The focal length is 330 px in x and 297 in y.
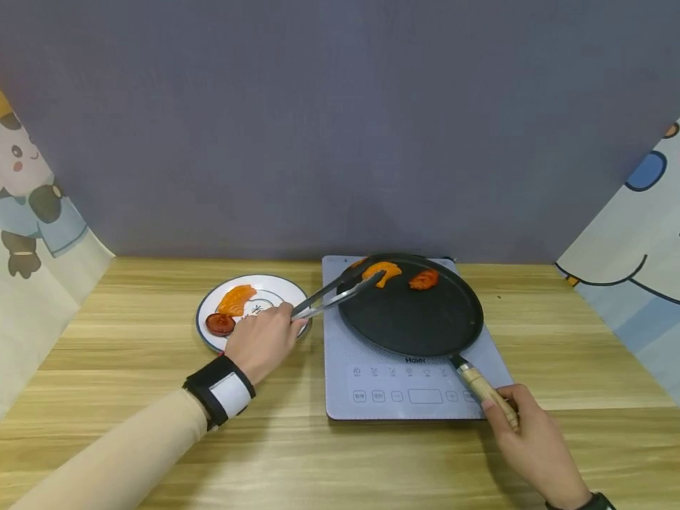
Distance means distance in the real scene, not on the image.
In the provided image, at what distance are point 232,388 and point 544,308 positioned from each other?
633 mm

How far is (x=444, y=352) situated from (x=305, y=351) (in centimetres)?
22.4

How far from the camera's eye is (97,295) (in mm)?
597

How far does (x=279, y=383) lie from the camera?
0.507 m

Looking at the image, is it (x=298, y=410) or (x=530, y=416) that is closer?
(x=530, y=416)

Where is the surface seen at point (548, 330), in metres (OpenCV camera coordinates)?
(0.392, 0.159, 0.639)

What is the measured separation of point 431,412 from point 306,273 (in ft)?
1.205

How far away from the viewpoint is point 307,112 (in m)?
0.481

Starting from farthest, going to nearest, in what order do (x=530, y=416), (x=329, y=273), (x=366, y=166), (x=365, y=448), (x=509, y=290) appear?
1. (x=509, y=290)
2. (x=329, y=273)
3. (x=366, y=166)
4. (x=365, y=448)
5. (x=530, y=416)

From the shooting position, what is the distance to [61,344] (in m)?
0.513

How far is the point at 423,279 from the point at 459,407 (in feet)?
0.782

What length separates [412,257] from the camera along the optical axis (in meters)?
0.691

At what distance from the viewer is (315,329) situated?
1.943 ft

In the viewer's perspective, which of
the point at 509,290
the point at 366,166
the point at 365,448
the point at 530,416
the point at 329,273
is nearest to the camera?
the point at 530,416

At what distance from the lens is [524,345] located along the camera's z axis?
60.3 cm

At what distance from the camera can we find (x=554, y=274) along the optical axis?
2.555 ft

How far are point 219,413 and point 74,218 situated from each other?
463 millimetres

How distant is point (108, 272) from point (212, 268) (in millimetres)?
202

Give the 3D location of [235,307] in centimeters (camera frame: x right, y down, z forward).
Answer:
(-19.1, 10.7, 59.3)

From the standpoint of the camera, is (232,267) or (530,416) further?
(232,267)

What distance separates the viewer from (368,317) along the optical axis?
0.558 meters

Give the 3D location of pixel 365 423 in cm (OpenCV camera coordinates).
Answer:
(3.5, 26.5, 46.7)

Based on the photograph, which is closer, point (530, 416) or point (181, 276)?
point (530, 416)
